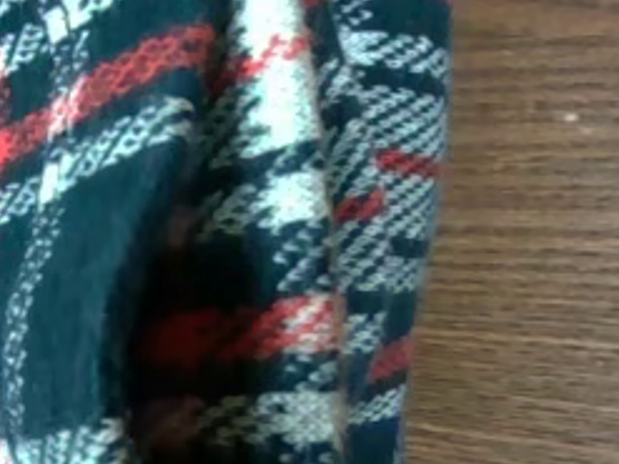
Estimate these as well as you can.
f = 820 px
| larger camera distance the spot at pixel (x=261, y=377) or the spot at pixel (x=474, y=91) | The spot at pixel (x=474, y=91). |
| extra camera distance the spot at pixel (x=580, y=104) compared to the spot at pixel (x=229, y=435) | 44 mm. |
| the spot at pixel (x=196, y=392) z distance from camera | 79 mm. |
